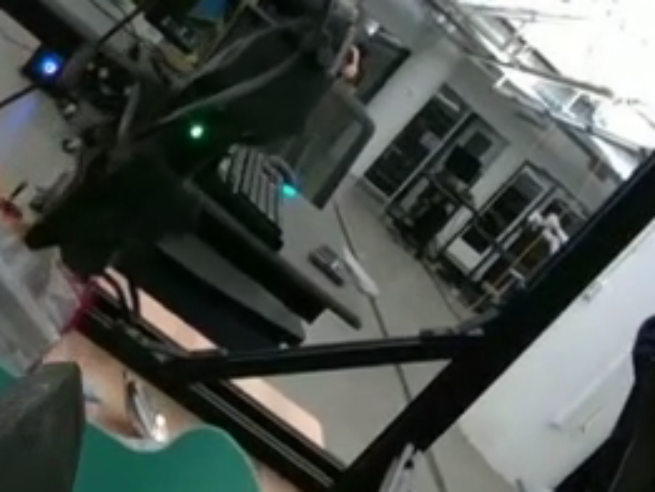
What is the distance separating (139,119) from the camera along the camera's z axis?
0.491 metres

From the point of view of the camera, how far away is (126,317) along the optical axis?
79.1 centimetres

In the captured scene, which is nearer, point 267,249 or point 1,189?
point 1,189

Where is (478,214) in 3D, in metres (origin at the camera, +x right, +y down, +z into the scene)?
(0.939, -0.198, 5.183)

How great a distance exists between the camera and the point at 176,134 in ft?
1.566

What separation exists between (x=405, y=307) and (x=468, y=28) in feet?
6.011

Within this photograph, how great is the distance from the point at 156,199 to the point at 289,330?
2.939 ft

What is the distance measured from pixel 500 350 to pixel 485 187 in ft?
14.666

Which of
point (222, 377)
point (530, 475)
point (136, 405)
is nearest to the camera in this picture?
point (136, 405)

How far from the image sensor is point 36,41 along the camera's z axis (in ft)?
3.831

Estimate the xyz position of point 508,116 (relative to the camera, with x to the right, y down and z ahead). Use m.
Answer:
(1.121, -0.808, 5.150)

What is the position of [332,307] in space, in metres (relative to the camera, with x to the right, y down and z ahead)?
(0.006, 0.097, 1.284)

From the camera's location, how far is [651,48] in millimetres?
4992

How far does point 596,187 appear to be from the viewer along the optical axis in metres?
5.126

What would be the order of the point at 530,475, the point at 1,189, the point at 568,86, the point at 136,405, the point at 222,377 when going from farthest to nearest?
the point at 568,86 > the point at 530,475 > the point at 1,189 > the point at 222,377 > the point at 136,405

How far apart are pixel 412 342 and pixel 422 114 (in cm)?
451.4

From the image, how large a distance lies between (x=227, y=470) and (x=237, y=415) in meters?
0.304

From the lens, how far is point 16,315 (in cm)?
52.3

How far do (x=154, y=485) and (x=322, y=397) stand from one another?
295.3 centimetres

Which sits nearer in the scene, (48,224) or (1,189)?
(48,224)

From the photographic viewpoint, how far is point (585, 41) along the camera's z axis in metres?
5.041

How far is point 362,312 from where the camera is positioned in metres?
1.340

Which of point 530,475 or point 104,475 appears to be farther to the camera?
point 530,475
